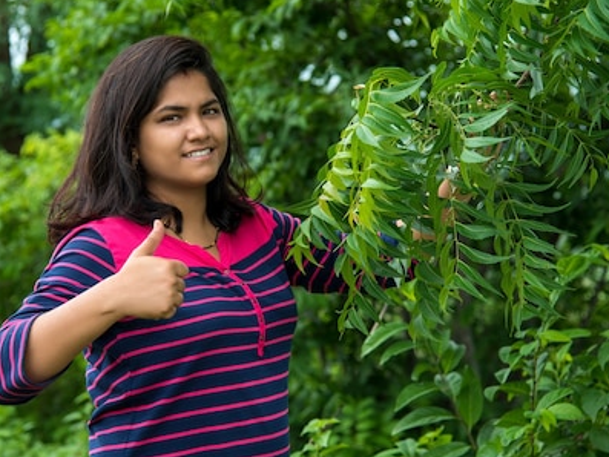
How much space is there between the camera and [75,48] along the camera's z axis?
4.93 m

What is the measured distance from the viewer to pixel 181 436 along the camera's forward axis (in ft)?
6.74

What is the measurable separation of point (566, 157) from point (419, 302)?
0.37m

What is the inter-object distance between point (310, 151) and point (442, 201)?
254cm

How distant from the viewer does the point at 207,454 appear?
2.06 meters

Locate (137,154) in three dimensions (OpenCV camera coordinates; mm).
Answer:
(-320, -142, 2226)

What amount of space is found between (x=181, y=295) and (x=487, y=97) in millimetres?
571

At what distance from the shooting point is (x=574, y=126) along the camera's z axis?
2155 millimetres

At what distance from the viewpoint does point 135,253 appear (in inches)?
74.4

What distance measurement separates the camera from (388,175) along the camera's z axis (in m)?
1.65

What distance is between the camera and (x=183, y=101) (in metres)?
2.19

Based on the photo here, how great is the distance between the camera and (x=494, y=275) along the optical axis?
468cm

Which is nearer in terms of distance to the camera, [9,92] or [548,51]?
[548,51]

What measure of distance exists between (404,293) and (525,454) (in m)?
0.54

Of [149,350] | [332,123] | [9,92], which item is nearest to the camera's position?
[149,350]

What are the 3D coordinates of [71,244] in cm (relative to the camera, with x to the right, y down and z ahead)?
(-42, 3, 208)

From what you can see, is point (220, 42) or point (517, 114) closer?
point (517, 114)

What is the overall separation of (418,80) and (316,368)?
10.9 ft

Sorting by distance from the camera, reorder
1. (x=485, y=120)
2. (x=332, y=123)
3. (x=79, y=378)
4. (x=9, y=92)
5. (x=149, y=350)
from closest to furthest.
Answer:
(x=485, y=120) → (x=149, y=350) → (x=332, y=123) → (x=79, y=378) → (x=9, y=92)

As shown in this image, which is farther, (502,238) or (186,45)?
(186,45)

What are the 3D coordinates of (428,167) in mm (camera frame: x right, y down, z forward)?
(181, -88, 1692)

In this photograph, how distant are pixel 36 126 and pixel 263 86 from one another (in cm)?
850

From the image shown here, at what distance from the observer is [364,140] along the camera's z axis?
5.39 feet
